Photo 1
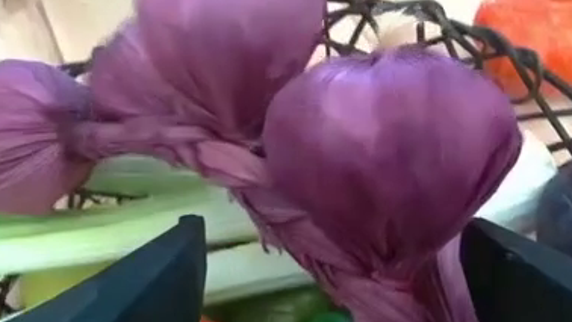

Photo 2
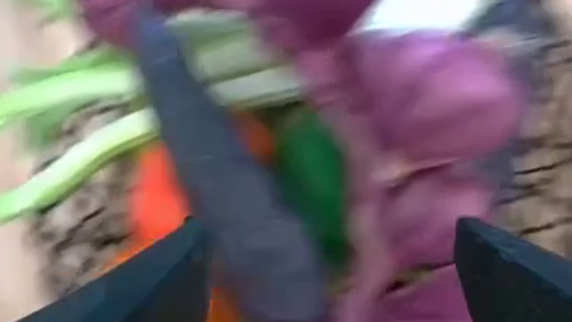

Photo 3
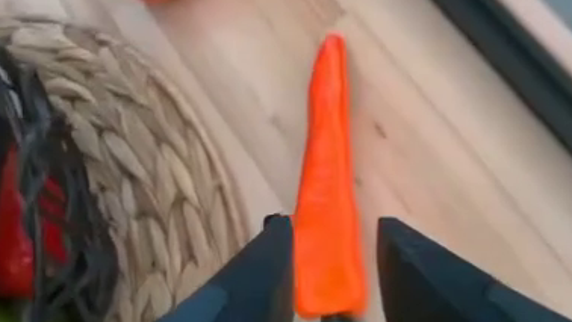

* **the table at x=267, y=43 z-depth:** 0.292 m
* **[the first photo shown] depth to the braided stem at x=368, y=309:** 0.108 m
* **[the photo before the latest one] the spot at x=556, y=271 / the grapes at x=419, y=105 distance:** 0.091 m
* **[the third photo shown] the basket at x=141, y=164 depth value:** 0.288 m
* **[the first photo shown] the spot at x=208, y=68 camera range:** 0.116 m
